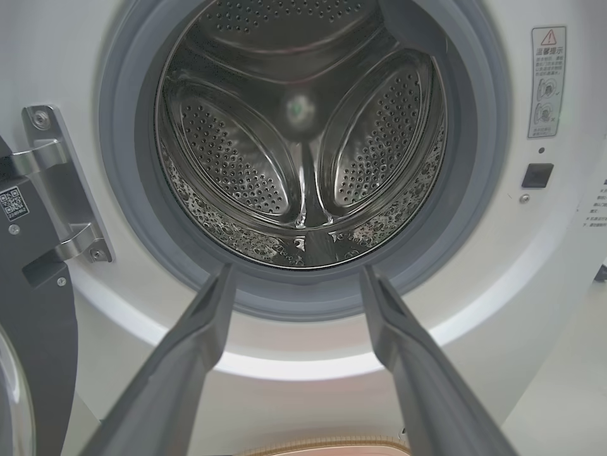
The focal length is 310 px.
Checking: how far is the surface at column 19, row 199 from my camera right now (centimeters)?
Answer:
20.3 centimeters.
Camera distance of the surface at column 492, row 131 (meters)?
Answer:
0.235 meters.
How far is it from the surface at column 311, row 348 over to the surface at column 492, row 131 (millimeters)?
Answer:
274 millimeters.
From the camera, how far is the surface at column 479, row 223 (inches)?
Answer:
11.0 inches.
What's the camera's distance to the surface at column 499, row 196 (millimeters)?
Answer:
266 millimeters.
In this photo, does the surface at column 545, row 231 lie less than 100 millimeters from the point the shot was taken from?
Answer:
No.
